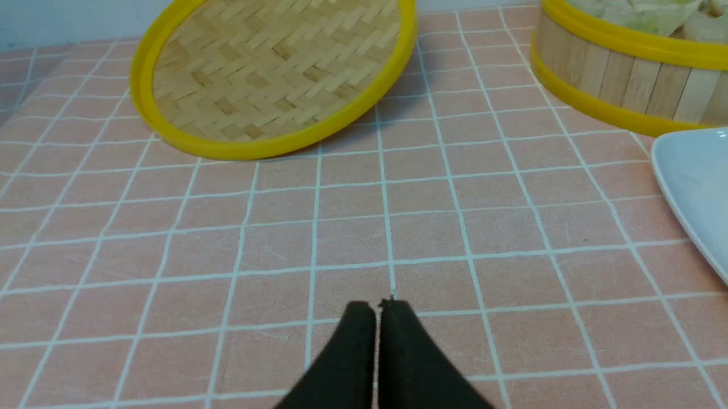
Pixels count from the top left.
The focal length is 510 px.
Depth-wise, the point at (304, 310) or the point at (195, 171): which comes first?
the point at (304, 310)
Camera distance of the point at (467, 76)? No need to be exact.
457 millimeters
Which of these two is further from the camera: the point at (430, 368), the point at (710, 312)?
the point at (710, 312)
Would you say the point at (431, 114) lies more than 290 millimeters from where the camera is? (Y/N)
Y
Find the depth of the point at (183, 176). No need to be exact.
379 millimeters
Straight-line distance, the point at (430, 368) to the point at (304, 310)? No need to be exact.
205 millimeters
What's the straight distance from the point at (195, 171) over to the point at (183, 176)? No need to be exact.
9 millimeters
